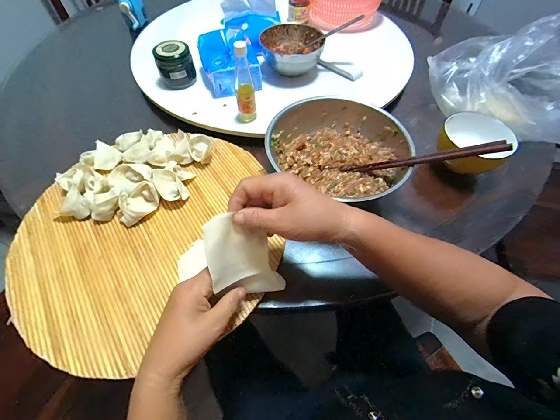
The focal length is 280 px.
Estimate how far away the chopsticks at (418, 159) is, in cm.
40.7
